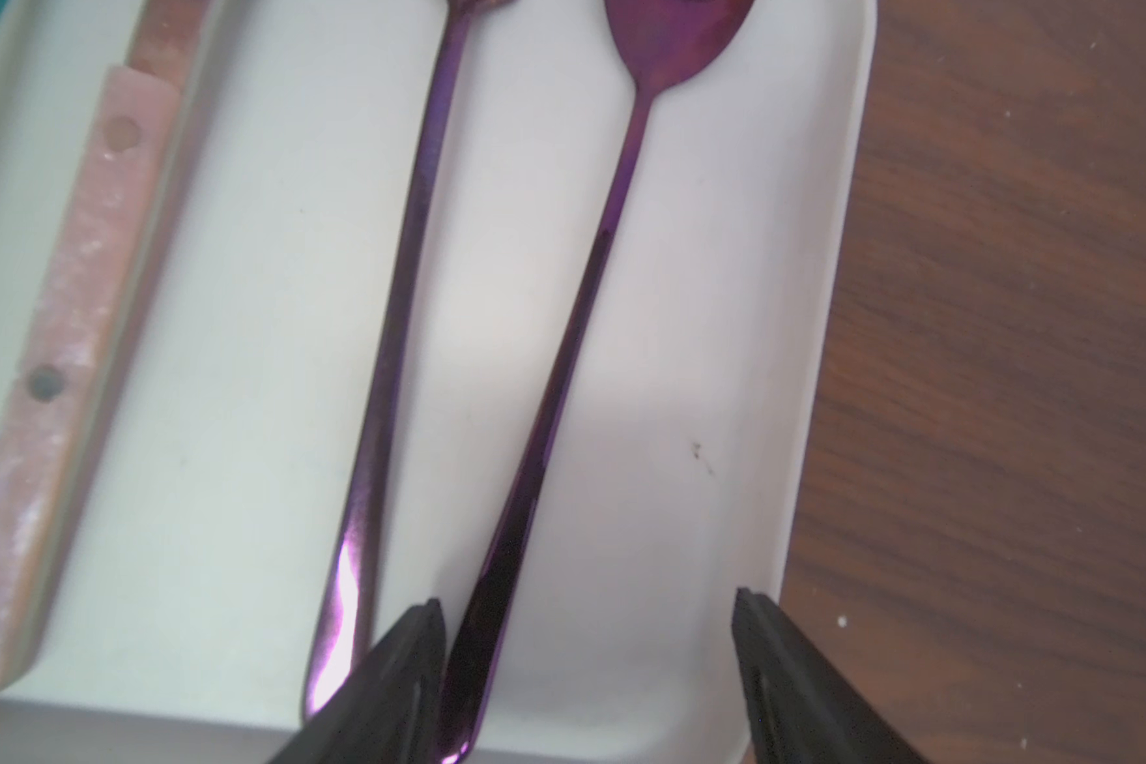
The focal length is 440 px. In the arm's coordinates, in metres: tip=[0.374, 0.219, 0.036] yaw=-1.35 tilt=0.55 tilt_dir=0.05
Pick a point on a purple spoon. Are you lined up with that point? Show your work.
Purple spoon: pixel (605, 253)
Where the gripper would land: (575, 608)
Gap right in the picture: about 0.007 m
Gap up in the picture: about 0.079 m
Picture right, in the arm's axes = (cos(yaw), sin(yaw)) = (cos(-1.35), sin(-1.35)) = (0.219, -0.976)
Picture up, in the arm's axes = (-sin(yaw), cos(yaw)) = (0.976, 0.219)
Move = gap right * picture right + gap up * picture up = 0.007 * (0.219, -0.976) + 0.079 * (0.976, 0.219) = (0.079, 0.010) m
Target = tip + move = (0.374, 0.219) + (0.079, 0.010) = (0.453, 0.229) m
Length of the move = sqrt(0.079^2 + 0.010^2) = 0.080 m
Lined up (within 0.02 m)? 0.080 >= 0.02, so no
